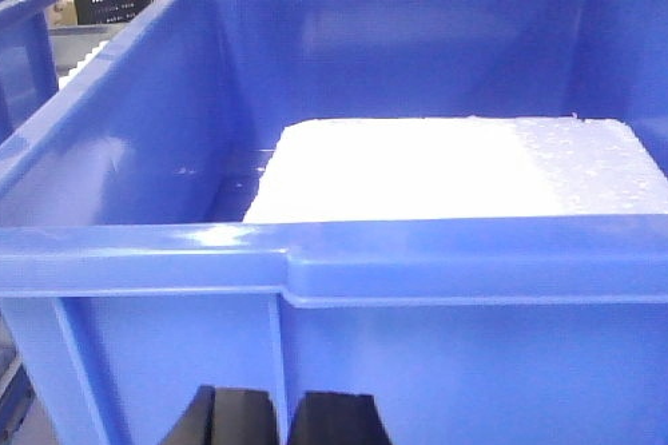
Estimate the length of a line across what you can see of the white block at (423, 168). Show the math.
Physical size: about 24.0 cm
Edge pixels: (264, 172), (655, 163)
Apparent size = sqrt((655 - 264)^2 + (172 - 163)^2) = 391 px
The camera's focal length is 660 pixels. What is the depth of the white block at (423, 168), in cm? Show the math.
Distance from the camera = focal length * physical size / apparent size = 660 * 24.0 / 391 = 40.5 cm
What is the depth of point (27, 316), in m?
0.21
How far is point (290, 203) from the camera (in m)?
0.39
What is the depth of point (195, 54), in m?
0.51
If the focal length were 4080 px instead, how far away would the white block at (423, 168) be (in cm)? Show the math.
Distance from the camera = focal length * physical size / apparent size = 4080 * 24.0 / 391 = 250.4 cm
